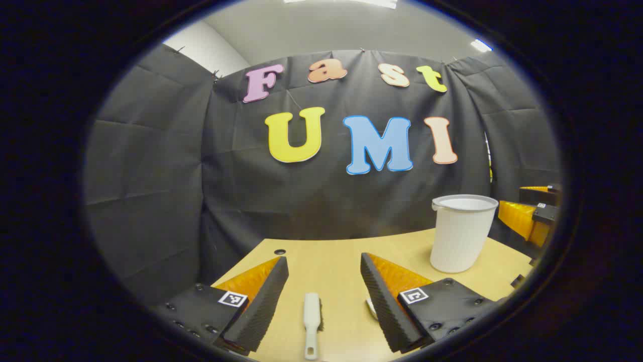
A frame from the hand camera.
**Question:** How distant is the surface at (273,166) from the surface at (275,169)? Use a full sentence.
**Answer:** Between the surface at (275,169) and the surface at (273,166), the distance is 0.9 inches.

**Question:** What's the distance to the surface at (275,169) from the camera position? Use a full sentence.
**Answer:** From the viewpoint of this photo, the surface at (275,169) is 35.1 inches away.

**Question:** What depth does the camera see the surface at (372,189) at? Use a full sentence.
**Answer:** The distance between the lens and the surface at (372,189) is 34.6 inches.

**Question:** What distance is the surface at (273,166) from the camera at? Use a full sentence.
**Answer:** From where the picture was taken, the surface at (273,166) is about 35.1 inches away.

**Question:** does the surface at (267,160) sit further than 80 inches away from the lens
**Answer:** No.

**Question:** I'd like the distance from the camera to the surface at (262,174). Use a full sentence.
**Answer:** The surface at (262,174) is at a depth of 35.0 inches.

